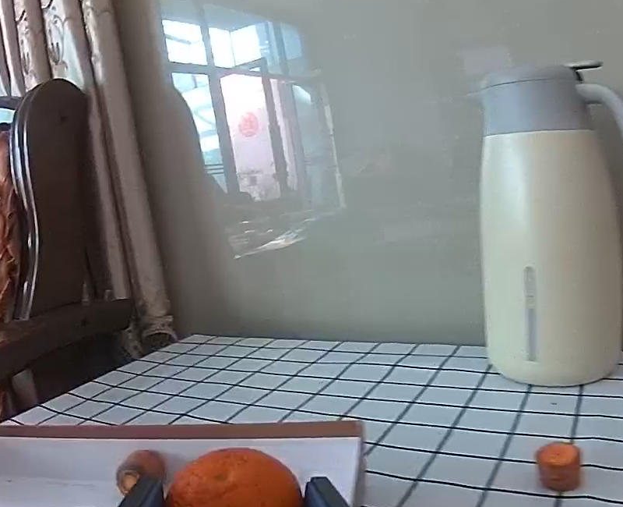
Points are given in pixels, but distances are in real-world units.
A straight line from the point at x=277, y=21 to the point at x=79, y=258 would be 16.6 in long.
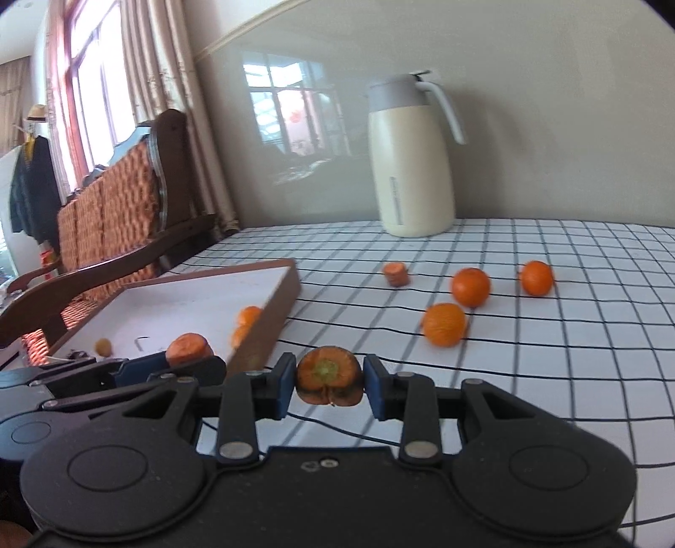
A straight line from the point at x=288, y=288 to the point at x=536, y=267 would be 10.9 in long.
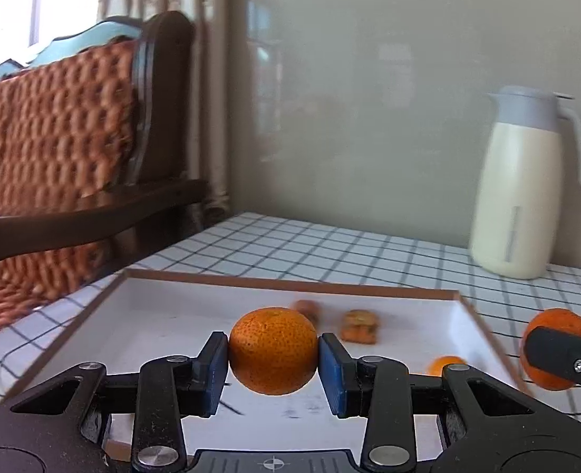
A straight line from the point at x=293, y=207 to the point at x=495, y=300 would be 17.1 in long.
